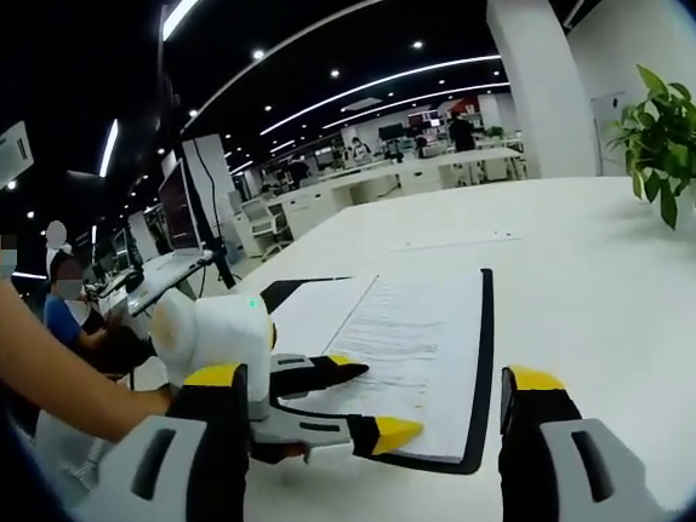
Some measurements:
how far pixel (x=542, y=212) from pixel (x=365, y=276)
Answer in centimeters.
47.9 cm.
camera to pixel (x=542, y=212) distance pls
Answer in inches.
19.7 in.
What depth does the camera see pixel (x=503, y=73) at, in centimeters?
423.0 cm.
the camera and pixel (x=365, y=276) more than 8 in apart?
Yes.
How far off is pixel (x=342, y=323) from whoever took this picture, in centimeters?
35.7 cm.
